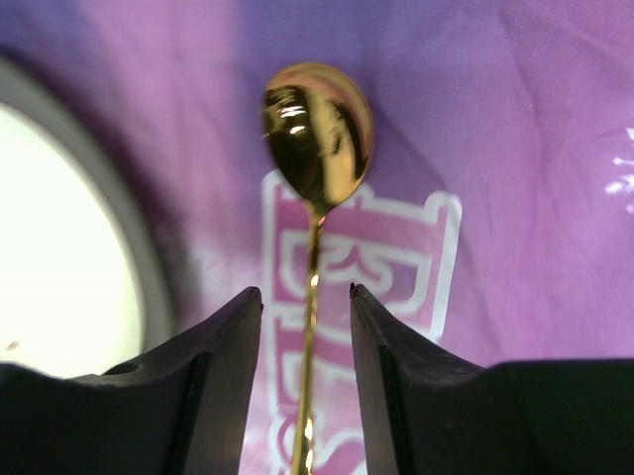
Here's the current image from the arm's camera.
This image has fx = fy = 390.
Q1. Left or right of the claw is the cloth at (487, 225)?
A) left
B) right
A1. B) right

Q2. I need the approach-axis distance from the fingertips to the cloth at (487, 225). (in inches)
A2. 0.4 in

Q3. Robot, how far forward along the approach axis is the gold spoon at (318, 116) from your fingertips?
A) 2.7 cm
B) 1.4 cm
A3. A) 2.7 cm

